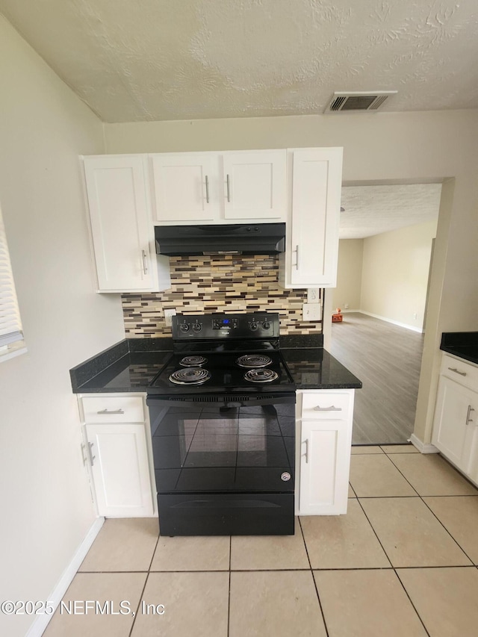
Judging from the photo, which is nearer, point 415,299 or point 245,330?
point 245,330

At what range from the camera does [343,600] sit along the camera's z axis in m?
1.20

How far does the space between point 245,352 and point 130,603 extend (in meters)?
1.40

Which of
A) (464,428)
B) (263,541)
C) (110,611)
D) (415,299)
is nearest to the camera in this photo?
(110,611)

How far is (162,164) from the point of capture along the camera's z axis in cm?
150

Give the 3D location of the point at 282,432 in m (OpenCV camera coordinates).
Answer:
(0.24, 0.61, 1.38)

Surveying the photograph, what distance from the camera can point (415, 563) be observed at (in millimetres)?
1342

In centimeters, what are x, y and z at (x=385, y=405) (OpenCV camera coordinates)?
(162, 96, 282)

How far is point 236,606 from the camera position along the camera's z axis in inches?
46.5

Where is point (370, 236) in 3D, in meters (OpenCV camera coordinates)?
(4.08, -2.56, 7.96)

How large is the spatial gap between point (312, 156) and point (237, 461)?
5.81 ft

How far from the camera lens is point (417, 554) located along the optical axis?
4.55 ft

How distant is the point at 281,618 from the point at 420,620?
60 cm

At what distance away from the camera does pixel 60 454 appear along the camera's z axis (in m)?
1.29

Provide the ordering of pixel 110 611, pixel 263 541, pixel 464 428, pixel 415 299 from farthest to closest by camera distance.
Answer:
pixel 415 299, pixel 464 428, pixel 263 541, pixel 110 611

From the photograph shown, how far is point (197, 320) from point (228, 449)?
0.89 meters

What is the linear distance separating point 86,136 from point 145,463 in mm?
1991

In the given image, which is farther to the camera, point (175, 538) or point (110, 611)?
point (175, 538)

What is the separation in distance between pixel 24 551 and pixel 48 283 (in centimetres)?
115

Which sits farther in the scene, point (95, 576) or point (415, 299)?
point (415, 299)

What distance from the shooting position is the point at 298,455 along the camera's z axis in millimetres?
1470

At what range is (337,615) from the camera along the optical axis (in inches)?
44.9

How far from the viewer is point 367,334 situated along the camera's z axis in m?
5.93
